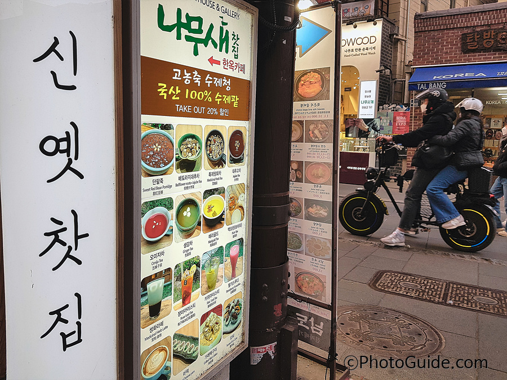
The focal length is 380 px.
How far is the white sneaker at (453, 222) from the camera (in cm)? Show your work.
Opposite edges: (442, 227), (463, 216)
Physical size across the line of sight: about 25.2 cm
Apparent size = sqrt((463 - 442)^2 + (227 - 216)^2) = 24 px
Distance from the camera = focal length * physical size / apparent size = 380 * 25.2 / 24 = 399.0 cm
